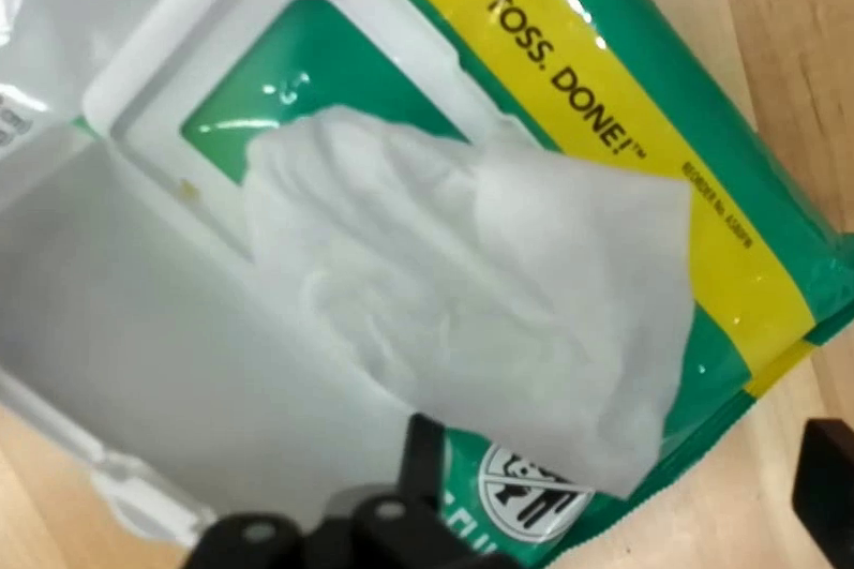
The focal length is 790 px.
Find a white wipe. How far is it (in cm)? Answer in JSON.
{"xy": [463, 288], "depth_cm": 14.5}
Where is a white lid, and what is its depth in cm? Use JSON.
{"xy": [174, 331], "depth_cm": 15.4}
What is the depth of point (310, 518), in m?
0.150
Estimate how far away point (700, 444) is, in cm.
21.6
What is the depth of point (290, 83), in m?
0.163
